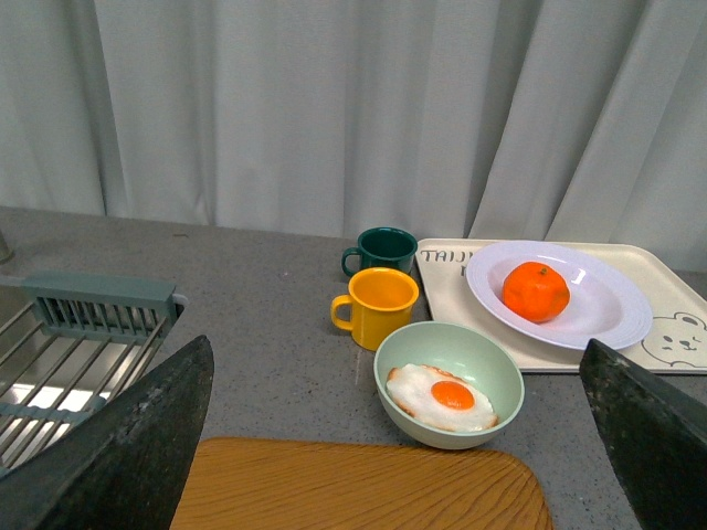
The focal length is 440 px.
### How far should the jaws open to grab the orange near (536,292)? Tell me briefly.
About 7.6 cm, judging by the image.

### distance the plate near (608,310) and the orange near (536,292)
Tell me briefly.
approx 13.2 cm

